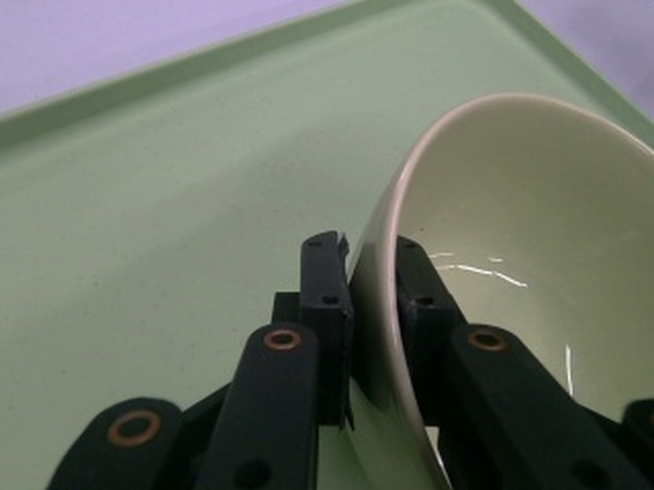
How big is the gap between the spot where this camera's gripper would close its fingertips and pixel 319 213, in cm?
5.5

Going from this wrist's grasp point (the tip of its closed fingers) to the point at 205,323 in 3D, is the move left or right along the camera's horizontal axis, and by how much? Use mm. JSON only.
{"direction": "left", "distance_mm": 42}

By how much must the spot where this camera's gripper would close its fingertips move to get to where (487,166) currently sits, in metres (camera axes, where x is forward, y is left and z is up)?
(0.036, -0.048, 0.034)

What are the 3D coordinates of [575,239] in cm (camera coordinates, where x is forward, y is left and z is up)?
(16.7, -9.2, 0.2)

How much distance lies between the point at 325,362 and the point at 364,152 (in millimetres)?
125

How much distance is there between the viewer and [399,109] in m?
0.206

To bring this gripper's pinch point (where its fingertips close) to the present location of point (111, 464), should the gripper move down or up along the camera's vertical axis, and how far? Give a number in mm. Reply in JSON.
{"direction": "down", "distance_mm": 18}

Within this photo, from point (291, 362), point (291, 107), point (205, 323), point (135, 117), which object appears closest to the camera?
point (291, 362)

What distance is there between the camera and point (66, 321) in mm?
119

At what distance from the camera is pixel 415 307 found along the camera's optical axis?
75mm

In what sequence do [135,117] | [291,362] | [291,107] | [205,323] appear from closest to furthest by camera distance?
[291,362] → [205,323] → [135,117] → [291,107]

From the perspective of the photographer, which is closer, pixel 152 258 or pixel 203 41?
pixel 152 258

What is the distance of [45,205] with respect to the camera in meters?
0.132

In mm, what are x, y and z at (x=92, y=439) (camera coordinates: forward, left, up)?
(54, 29, -24)

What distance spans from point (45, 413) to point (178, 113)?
108 millimetres

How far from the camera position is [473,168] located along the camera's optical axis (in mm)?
149

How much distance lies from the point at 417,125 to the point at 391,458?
0.159 m

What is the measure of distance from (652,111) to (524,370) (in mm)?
306

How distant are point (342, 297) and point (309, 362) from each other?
0.68 inches

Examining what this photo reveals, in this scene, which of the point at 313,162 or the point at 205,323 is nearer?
the point at 205,323

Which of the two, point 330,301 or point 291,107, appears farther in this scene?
point 291,107

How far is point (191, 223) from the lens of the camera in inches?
5.71

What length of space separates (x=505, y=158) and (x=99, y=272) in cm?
13.3

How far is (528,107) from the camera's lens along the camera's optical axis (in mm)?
130

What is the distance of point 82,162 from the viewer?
0.465 ft

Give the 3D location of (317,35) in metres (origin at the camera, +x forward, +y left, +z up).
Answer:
(0.208, 0.004, 0.098)

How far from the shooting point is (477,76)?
24.0 cm
